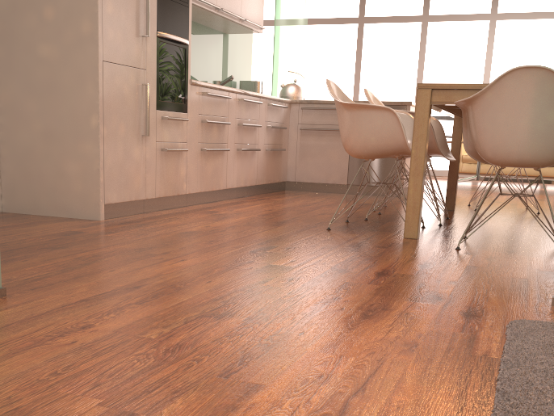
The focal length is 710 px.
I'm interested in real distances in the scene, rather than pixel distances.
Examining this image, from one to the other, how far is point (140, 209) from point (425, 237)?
1.84m

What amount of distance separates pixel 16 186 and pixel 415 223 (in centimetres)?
240

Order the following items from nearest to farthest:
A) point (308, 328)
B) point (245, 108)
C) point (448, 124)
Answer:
point (308, 328) < point (245, 108) < point (448, 124)

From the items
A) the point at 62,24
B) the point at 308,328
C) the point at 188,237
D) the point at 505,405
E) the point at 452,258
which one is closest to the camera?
the point at 505,405

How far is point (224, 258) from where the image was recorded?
9.93 feet

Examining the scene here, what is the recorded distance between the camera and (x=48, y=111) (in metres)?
4.26

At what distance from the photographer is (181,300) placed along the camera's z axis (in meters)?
2.21

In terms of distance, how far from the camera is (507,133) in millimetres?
3511

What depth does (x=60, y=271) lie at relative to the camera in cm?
260

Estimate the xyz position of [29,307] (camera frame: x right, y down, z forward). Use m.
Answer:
(-0.72, 0.28, 2.02)

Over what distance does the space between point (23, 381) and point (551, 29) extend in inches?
448

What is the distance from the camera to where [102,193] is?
421 centimetres

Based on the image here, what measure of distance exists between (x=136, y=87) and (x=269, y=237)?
144cm

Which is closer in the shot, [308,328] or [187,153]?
[308,328]

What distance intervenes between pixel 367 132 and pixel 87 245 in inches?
67.9

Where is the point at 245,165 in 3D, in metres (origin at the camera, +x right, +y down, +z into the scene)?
(-0.28, -0.36, 6.36)

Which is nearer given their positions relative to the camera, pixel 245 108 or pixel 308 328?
pixel 308 328

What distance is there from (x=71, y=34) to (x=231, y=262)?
196 centimetres

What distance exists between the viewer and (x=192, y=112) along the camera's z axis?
5304 mm

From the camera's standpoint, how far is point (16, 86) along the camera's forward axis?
432 cm

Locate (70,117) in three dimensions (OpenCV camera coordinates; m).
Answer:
(-1.20, -0.52, 4.21)

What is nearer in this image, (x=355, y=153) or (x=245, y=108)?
(x=355, y=153)

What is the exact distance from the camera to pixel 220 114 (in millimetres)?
5773
